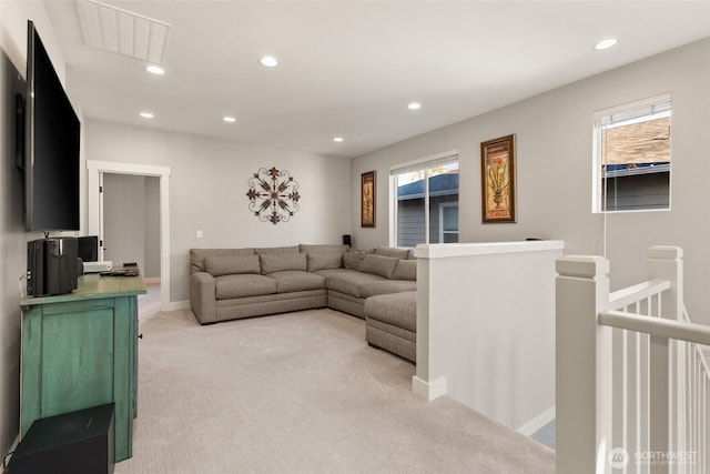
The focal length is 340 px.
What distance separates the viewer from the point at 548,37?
8.16 ft

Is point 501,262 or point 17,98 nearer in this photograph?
point 17,98

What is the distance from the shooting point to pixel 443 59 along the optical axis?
9.23 feet

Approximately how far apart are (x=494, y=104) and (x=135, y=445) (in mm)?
4255

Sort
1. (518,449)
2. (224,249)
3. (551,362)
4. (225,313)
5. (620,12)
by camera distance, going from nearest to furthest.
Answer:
(518,449) → (620,12) → (551,362) → (225,313) → (224,249)

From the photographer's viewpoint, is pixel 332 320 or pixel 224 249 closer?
pixel 332 320

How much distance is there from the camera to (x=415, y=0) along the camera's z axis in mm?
2094

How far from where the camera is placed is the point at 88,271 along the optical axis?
8.89ft

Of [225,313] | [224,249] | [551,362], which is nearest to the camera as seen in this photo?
[551,362]

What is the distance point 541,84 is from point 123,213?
7412 mm

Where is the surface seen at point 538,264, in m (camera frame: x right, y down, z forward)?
(1.65, 0.25, 3.06)

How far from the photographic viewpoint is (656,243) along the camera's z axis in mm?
2732

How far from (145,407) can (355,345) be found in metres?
1.78

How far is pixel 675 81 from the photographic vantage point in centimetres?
263

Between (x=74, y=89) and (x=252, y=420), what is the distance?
11.8ft

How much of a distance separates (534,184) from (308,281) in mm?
3084

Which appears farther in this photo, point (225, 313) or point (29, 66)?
point (225, 313)

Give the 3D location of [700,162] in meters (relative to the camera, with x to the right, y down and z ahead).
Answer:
(2.53, -0.54, 2.49)

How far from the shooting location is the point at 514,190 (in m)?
3.75

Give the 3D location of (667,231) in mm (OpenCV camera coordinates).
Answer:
(2438, -43, 2658)

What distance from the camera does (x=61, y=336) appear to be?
5.10ft

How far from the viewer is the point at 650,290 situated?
1.32 meters

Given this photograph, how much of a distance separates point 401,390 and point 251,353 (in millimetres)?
1478
